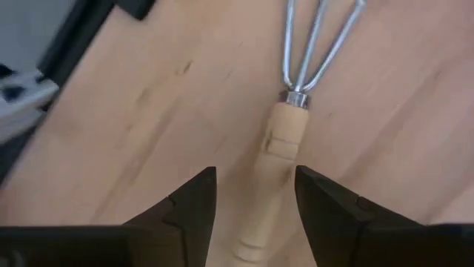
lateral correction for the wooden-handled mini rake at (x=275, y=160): right
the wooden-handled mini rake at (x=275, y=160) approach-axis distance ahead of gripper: 13 mm
